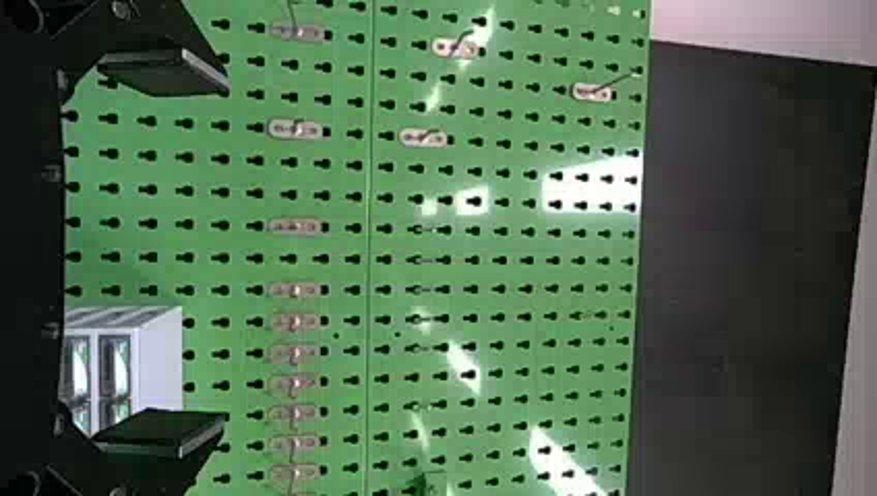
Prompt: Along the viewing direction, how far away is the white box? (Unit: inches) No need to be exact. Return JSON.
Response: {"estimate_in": 21}

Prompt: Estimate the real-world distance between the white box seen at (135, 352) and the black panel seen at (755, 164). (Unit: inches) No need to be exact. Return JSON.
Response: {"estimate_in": 46}

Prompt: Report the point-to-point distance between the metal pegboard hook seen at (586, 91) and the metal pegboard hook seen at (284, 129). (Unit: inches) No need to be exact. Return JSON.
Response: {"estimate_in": 20}

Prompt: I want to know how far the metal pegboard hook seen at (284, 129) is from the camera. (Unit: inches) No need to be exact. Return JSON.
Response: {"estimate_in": 27}

